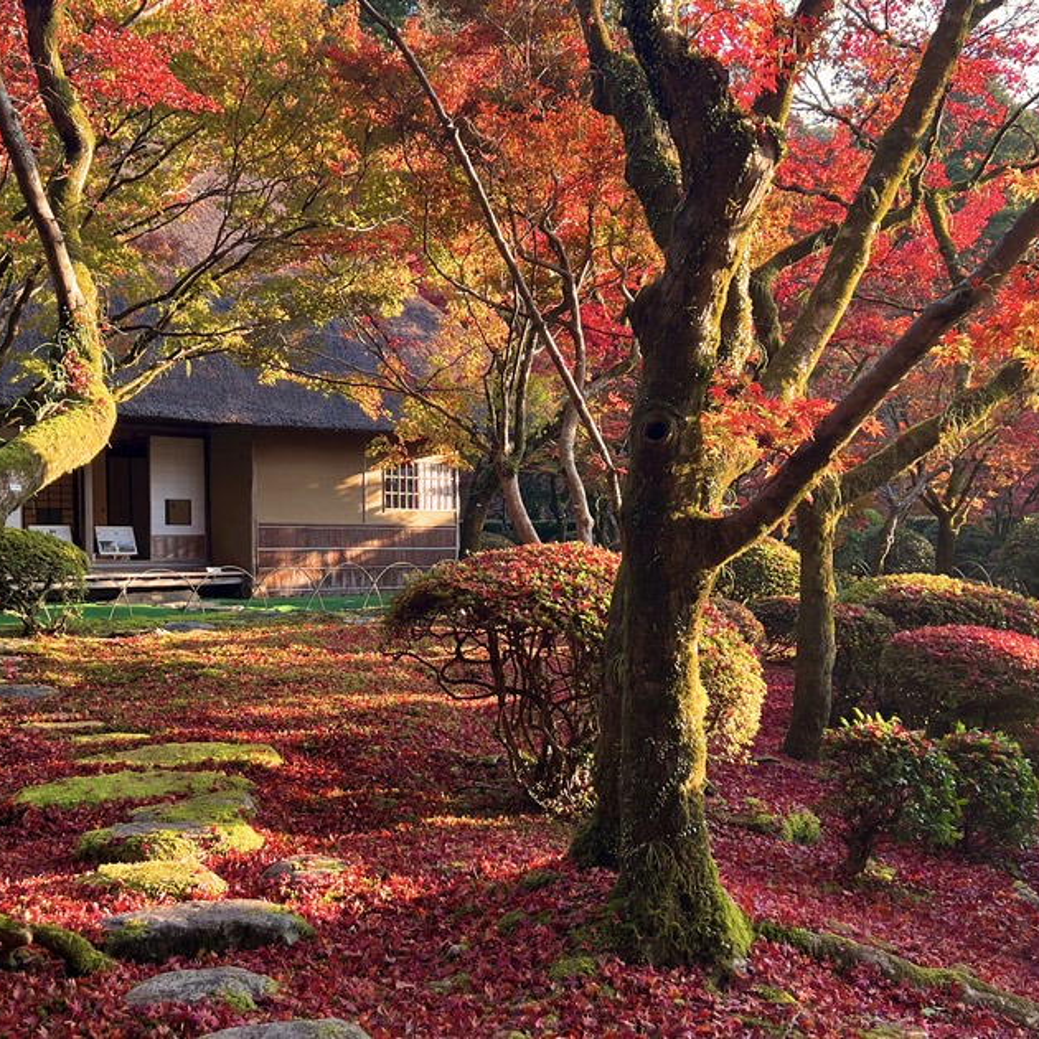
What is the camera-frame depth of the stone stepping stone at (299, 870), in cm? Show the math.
Edge pixels: (266, 868), (346, 868)
True size across the line of sight ≈ 33.0 cm
Size in the image = 346 - 266 = 80 px
Focal length ≈ 1160 px
Distance = focal length * true size / size in the image = 1160 * 33.0 / 80 = 478.5 cm
